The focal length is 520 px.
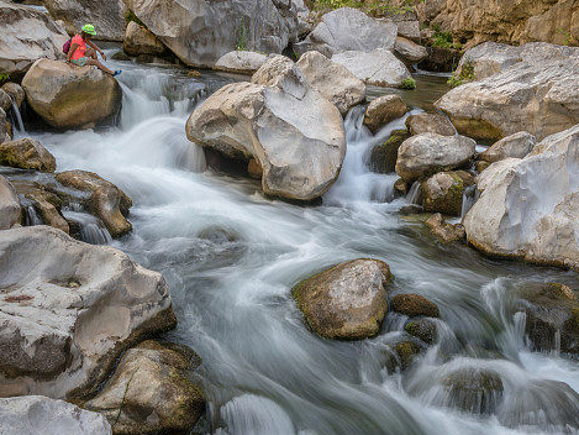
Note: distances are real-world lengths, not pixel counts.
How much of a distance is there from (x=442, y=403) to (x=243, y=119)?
4.66 meters

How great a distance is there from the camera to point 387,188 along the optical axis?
8.00m

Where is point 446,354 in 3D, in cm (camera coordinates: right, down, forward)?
(145, 127, 461)

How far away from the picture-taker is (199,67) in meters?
12.0

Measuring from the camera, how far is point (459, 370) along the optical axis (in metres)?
4.36

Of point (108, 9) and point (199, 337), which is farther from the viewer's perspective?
point (108, 9)

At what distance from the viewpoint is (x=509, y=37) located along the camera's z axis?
1515 cm

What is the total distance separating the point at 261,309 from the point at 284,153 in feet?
8.93

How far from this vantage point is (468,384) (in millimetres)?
4179

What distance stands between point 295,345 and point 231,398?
0.99 metres

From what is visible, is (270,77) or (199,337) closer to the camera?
(199,337)

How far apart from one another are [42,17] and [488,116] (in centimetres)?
733

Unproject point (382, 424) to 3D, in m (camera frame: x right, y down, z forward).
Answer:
(0.74, 1.64, 3.99)

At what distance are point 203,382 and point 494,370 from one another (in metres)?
2.51

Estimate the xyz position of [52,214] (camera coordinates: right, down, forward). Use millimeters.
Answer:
(-2214, -21, 5354)

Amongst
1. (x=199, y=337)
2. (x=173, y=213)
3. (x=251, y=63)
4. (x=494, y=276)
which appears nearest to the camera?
(x=199, y=337)

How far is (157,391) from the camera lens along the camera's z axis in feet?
11.1

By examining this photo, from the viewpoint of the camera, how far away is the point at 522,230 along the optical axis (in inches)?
241

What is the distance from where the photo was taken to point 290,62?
8063 millimetres

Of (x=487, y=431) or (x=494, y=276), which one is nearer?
(x=487, y=431)

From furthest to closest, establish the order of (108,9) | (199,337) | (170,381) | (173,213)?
(108,9) > (173,213) > (199,337) > (170,381)

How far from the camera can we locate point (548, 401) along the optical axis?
158 inches

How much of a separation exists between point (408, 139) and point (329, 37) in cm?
813
